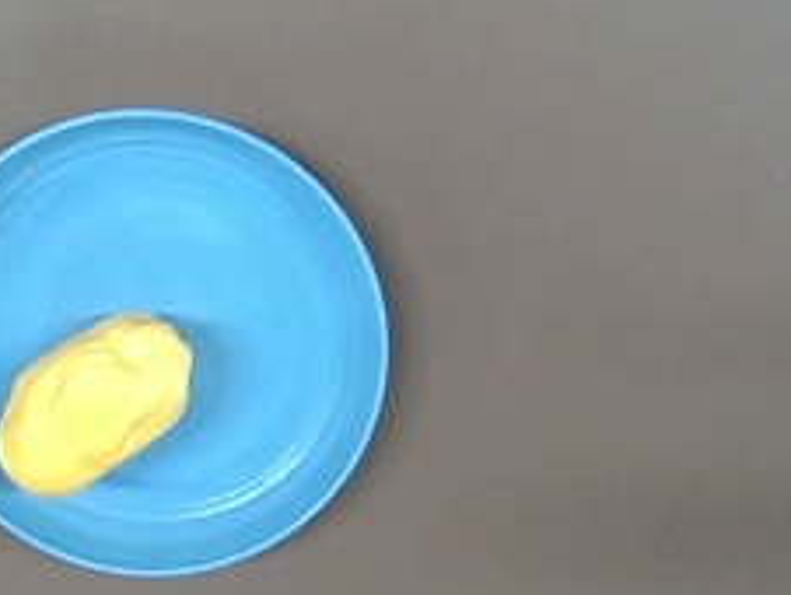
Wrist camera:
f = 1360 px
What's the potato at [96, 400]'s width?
about 5.1cm
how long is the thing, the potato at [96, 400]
about 8.7cm
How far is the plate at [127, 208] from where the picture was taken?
about 56.8cm
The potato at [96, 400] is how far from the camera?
about 53.2cm
